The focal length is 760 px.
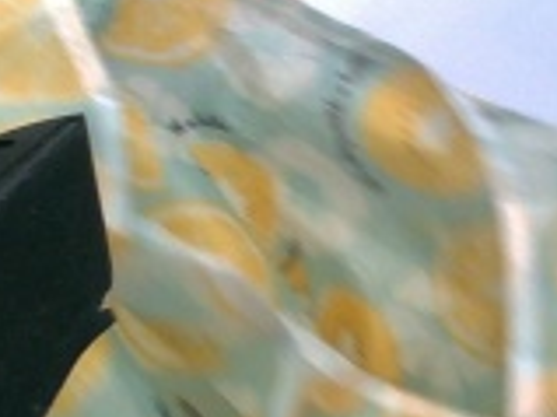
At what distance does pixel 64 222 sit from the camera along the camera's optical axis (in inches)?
3.58

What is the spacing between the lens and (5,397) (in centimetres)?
8.1

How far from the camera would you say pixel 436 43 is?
48.1 centimetres

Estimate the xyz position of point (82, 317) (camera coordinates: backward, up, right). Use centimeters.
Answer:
(-9.6, -1.3, -2.3)

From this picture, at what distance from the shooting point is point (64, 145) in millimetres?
91

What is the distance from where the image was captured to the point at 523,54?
1.552 ft

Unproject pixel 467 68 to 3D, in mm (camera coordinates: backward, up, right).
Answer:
(-466, 88, 119)

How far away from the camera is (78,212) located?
94mm

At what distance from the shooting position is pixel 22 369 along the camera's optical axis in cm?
8.4

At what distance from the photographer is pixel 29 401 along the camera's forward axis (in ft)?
0.280
